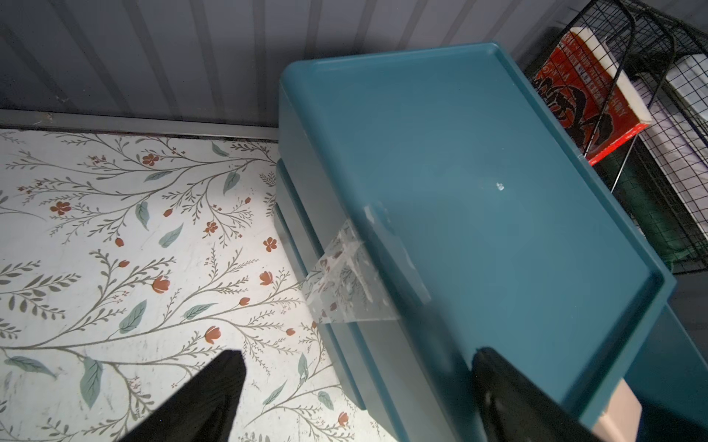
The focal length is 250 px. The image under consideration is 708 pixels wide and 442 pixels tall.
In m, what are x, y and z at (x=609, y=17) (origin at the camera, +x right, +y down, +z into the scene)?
(0.314, -0.233, 0.303)

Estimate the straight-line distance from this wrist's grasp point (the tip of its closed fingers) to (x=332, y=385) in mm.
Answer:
222

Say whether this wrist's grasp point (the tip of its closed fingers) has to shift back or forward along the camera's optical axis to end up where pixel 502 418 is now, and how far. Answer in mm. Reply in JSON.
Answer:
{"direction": "back", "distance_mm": 17}

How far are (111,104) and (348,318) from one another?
1.314 ft

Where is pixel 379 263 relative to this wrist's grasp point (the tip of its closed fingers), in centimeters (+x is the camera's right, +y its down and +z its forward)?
(1.1, -3.4, 0.9)

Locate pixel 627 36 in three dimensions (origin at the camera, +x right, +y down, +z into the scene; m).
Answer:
(0.365, -0.230, 0.329)

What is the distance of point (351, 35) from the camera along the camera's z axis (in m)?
0.293

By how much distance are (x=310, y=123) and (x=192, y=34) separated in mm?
248

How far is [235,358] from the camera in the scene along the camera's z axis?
3.51 inches

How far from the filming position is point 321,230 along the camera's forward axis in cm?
15.4

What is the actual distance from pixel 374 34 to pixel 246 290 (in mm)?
322

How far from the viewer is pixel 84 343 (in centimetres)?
23.2

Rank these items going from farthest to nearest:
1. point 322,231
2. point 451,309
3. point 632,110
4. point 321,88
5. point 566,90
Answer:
1. point 566,90
2. point 632,110
3. point 322,231
4. point 321,88
5. point 451,309

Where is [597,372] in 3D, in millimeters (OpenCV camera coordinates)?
(112, 65, 113)

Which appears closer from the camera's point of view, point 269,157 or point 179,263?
point 179,263

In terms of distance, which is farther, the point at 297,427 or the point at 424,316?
the point at 297,427

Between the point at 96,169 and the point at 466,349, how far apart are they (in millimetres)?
401

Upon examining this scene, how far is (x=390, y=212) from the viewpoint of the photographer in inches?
4.56

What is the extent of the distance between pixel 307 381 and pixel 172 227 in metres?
0.225

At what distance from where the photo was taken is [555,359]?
112 millimetres

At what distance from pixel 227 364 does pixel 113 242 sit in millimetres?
282

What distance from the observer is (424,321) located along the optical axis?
98 mm

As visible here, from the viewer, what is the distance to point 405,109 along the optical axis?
5.69 inches

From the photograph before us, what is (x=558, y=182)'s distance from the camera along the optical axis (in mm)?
164

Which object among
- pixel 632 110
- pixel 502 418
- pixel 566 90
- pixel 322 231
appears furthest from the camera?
pixel 566 90

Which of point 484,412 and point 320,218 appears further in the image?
point 320,218

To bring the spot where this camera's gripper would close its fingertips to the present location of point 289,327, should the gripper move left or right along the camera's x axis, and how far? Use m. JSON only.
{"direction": "left", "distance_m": 0.074}
